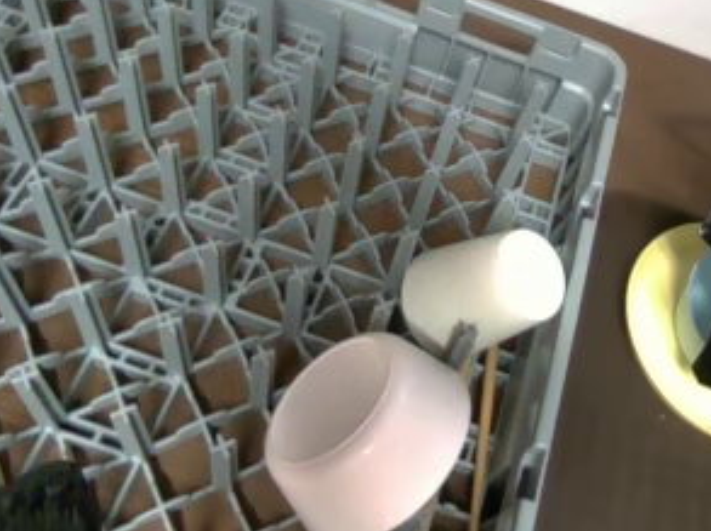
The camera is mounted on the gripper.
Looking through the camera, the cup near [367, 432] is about 39 cm away.
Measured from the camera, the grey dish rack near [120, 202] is 55 cm away.
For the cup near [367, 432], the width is 11 cm.
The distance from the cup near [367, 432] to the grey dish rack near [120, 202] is 28 cm.
